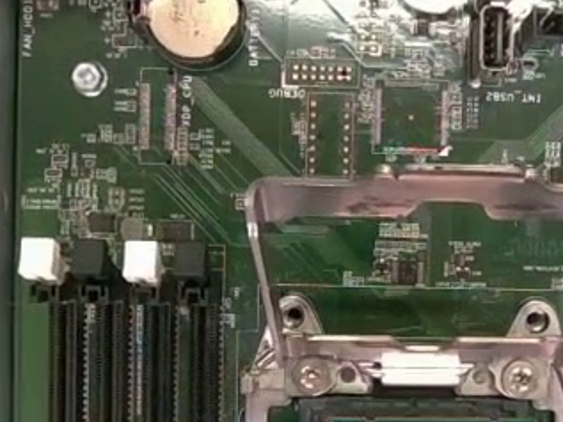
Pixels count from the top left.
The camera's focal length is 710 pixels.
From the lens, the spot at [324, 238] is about 162 mm away.
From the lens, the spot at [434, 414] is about 151 mm away.
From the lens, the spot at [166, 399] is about 162 mm away.
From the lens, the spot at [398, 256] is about 160 mm away.
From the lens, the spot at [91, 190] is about 168 mm away.
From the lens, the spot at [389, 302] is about 160 mm away.
